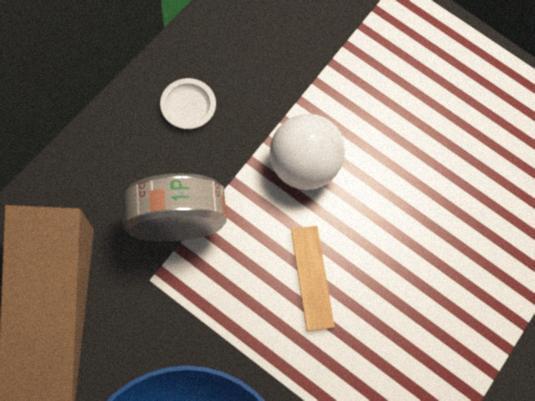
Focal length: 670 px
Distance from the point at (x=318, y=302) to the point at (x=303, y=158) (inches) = 5
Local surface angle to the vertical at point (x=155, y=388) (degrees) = 33
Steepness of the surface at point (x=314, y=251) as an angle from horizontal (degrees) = 0
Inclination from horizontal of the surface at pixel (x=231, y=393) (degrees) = 57
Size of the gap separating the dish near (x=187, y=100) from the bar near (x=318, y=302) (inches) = 5
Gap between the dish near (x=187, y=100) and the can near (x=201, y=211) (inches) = 3
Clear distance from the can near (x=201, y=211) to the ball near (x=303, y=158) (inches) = 2
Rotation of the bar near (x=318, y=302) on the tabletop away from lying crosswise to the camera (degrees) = 82
